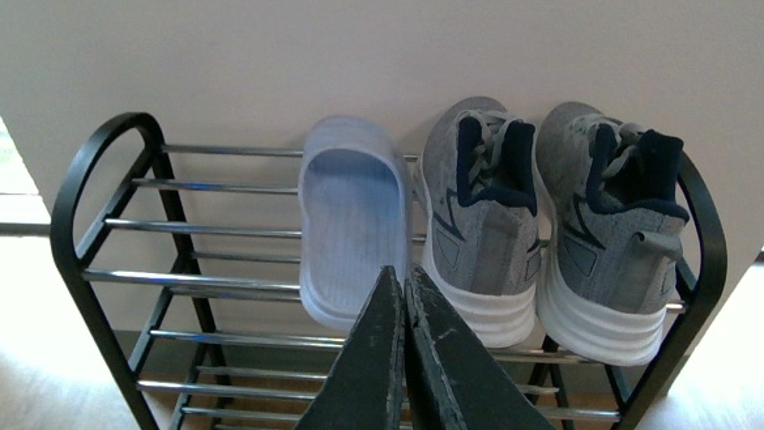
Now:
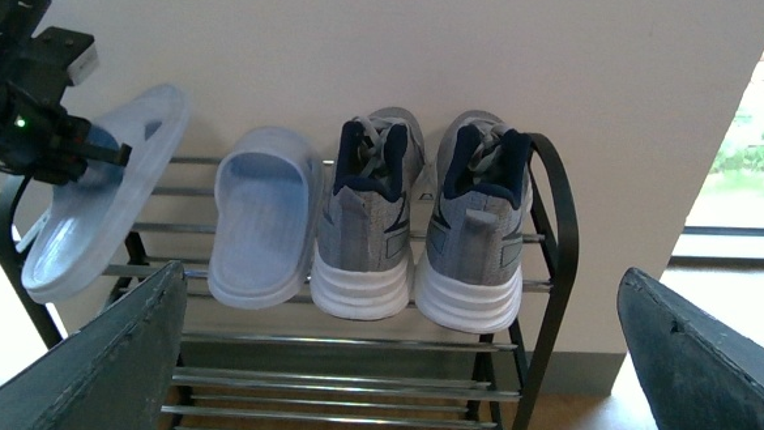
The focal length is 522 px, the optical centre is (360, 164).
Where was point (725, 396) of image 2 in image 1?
on the gripper
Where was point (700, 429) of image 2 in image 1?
on the gripper
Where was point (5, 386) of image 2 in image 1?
on the gripper
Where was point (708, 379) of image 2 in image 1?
on the gripper
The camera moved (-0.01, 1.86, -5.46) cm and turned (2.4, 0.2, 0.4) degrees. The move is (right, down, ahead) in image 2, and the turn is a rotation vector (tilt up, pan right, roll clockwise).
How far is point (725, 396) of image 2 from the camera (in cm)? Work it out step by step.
In image 1: it moves with the camera, so can't triangulate
Estimated depth ≈ 7.3 cm
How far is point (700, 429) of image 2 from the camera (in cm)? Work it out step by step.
In image 1: it moves with the camera, so can't triangulate
Estimated depth ≈ 7.8 cm
